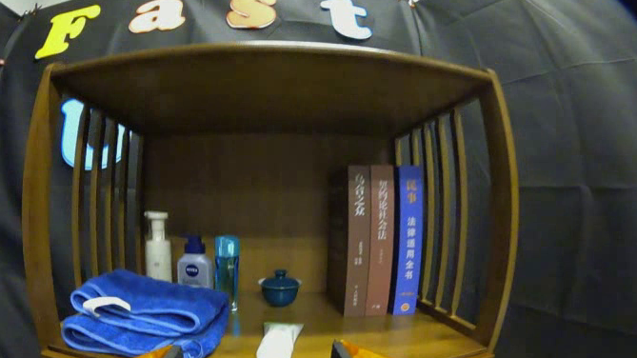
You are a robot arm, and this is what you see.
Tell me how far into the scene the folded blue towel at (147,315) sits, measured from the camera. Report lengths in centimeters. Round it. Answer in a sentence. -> Seen from the camera, the folded blue towel at (147,315) lies at a depth of 27 cm.
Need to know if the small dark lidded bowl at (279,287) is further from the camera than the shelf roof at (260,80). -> Yes.
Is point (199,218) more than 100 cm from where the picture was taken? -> No.
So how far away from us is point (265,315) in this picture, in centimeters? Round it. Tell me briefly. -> The camera is separated from point (265,315) by 43 cm.
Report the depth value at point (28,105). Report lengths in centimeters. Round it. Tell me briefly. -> Measured from the camera, point (28,105) is 77 cm away.
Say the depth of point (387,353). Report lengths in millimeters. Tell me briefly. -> Point (387,353) appears at a camera distance of 302 mm.
